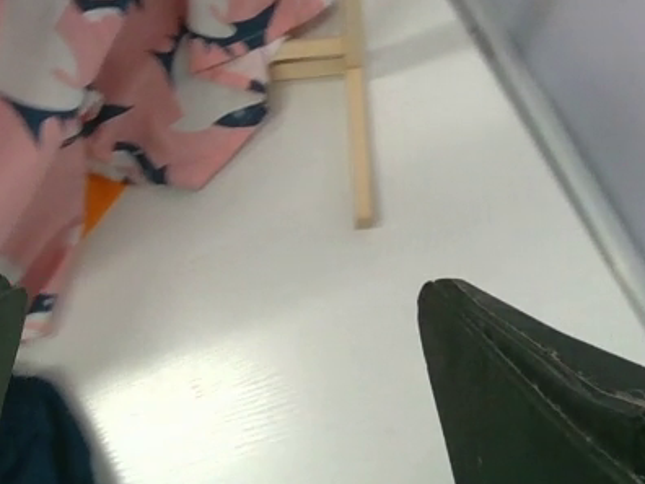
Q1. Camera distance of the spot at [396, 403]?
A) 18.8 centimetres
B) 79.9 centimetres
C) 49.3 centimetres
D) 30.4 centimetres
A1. C

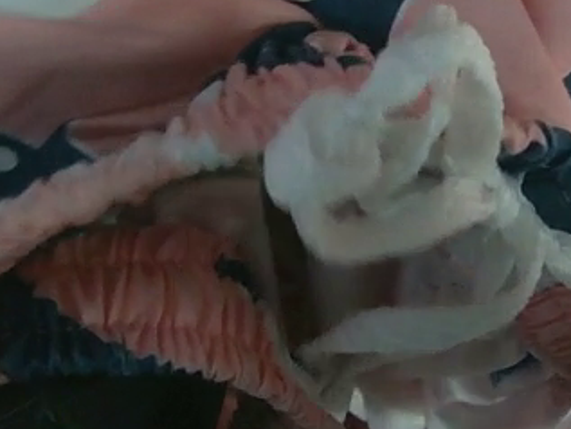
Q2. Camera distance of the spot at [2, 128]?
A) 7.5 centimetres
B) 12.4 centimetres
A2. B

